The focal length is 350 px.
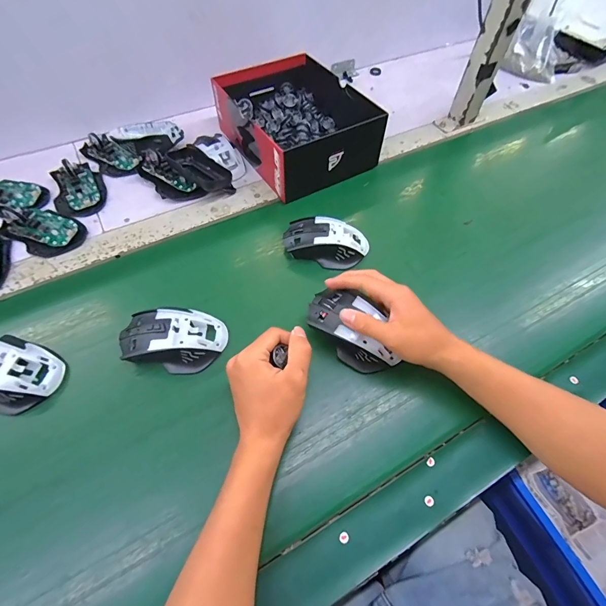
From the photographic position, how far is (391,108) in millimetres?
679

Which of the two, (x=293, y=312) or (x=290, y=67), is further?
(x=290, y=67)

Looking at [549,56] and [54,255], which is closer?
[54,255]

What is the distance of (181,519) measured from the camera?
0.314m

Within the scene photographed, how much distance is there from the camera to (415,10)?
71.1 centimetres

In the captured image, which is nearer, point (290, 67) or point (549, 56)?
point (290, 67)

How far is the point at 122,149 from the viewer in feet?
1.906

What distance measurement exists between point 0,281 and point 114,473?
0.301m

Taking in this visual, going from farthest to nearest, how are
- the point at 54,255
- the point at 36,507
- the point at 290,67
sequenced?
the point at 290,67, the point at 54,255, the point at 36,507

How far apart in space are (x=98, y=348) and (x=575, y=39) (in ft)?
3.726

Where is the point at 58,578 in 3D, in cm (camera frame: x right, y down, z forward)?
(-20.3, 22.8, 28.7)

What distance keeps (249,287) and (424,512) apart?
342 mm

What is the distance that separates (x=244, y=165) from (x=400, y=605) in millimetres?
643

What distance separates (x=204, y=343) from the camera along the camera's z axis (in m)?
0.386

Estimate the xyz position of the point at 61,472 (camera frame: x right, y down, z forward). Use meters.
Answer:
(-0.233, 0.163, 0.335)

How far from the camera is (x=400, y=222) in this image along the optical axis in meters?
0.869

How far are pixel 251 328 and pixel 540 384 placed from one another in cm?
34.4

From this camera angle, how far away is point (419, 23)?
2.400 ft

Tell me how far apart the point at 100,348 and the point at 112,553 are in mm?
207

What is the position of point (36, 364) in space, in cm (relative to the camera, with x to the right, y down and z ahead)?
(-29.0, 6.7, 37.7)

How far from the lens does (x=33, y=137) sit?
104.0cm

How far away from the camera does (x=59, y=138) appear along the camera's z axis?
3.365ft

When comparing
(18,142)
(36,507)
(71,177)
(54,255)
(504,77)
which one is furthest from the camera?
(18,142)
